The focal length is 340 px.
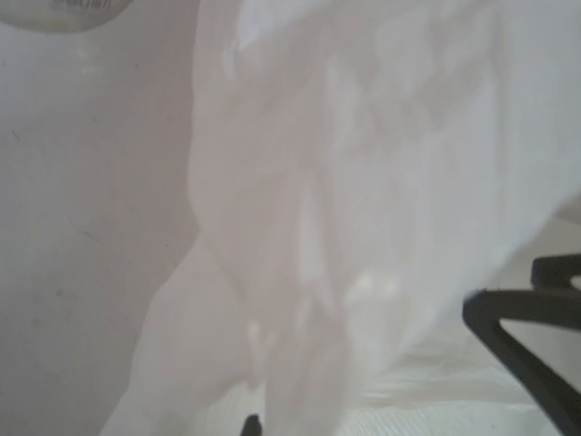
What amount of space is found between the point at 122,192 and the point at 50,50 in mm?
83

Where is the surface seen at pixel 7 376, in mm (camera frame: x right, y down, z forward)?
(-114, 60, 123)

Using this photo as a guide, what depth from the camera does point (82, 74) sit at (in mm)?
173

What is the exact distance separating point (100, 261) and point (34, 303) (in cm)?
3.0

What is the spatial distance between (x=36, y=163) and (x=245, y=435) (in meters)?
0.15

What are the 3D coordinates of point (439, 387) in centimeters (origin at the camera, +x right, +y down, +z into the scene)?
(8.1, 8.8, 19.5)

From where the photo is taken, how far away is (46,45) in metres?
0.17

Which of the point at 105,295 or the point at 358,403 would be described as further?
the point at 358,403

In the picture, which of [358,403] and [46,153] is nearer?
[46,153]

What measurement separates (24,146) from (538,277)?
0.26 m

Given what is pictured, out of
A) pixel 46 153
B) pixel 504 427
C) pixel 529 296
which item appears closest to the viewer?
pixel 529 296

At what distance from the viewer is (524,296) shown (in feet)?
0.43

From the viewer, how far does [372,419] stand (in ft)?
0.58

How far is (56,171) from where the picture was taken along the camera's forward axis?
0.503ft

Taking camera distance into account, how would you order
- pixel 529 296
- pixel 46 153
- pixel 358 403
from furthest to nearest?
pixel 358 403 → pixel 46 153 → pixel 529 296

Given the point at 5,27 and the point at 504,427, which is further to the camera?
the point at 504,427

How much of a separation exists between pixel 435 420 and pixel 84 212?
208mm

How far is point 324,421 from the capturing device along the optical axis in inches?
6.60

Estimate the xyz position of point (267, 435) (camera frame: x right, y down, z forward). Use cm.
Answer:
(-0.6, 4.9, 8.0)

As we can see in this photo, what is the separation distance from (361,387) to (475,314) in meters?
0.07

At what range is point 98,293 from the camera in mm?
145

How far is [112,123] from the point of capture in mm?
171

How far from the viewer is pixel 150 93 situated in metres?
0.18
